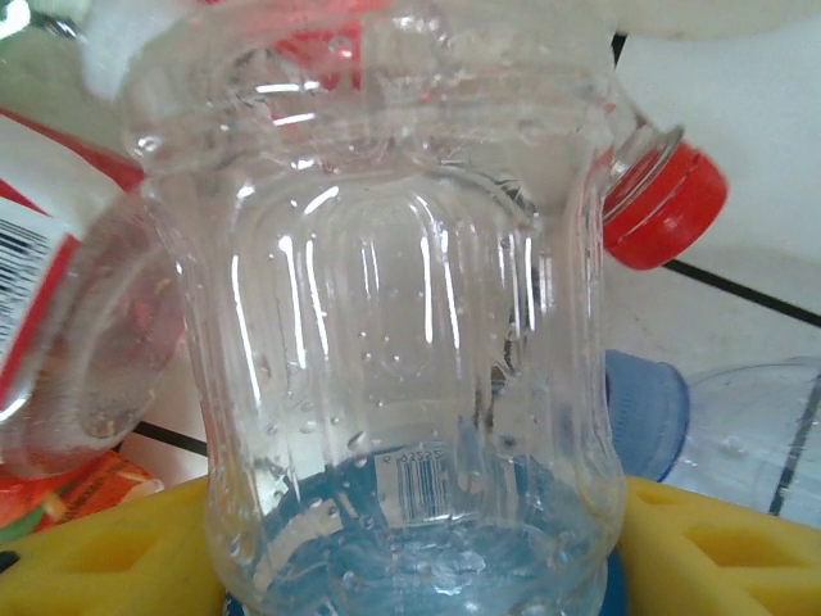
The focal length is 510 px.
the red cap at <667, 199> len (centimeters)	3.1
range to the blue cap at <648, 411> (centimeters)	11.0
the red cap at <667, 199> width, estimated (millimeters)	16
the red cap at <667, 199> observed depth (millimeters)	112
